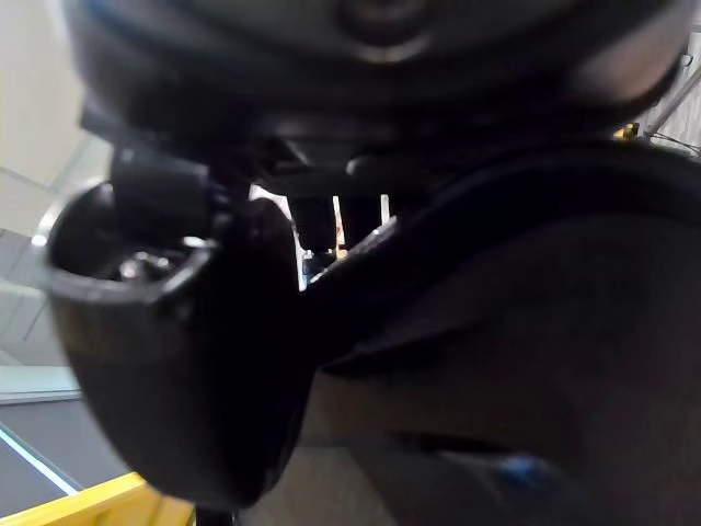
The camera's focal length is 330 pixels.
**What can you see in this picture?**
Large, dark, blurry rounded parts fill most of the view, with pale surfaces at the left and a bit of yellow in the lower-left corner.

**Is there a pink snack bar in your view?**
No, there isn't.

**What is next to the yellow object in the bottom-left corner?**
A dark grey surface with a bright light-blue line is next to it.

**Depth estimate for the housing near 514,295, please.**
63mm.

